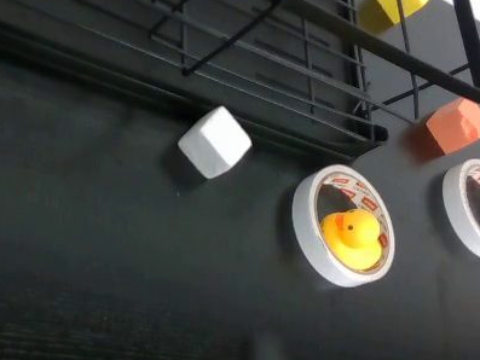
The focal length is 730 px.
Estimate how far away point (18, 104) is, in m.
0.462
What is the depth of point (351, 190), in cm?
59.7
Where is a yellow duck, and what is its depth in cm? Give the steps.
Pixel: (352, 232)
Edges: (347, 212), (358, 270)
Size in pixels = √((358 - 347)² + (270 - 212)²) = 59 px
True size ≈ 4.5 cm
Depth = focal length · true size / size in pixels = 730 · 4.5 / 59 = 55.7 cm
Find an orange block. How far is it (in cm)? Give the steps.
Pixel: (456, 123)
Edges: (446, 105), (470, 143)
Size in pixels = √((470 - 446)² + (143 - 105)²) = 45 px
True size ≈ 4.3 cm
Depth = focal length · true size / size in pixels = 730 · 4.3 / 45 = 69.8 cm
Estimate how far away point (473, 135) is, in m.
0.712
